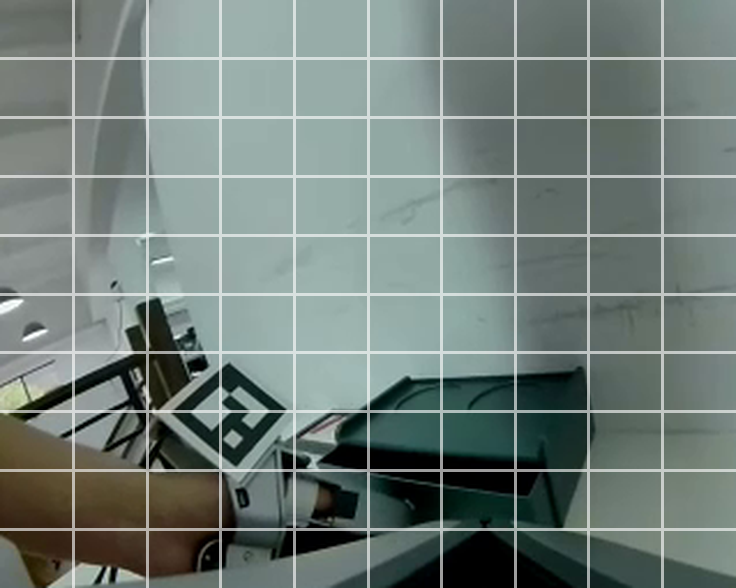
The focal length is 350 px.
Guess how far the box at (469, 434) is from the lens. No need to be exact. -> 277 mm from the camera.
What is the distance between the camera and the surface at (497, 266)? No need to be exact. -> 343 mm or so.
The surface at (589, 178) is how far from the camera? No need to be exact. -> Looks like 258 mm.
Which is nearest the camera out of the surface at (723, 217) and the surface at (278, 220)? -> The surface at (723, 217) is nearer.
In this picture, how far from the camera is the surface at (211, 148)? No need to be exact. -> 748 mm.
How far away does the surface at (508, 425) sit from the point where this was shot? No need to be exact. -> Maybe 265 mm.
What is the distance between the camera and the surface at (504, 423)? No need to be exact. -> Estimated at 270 mm.
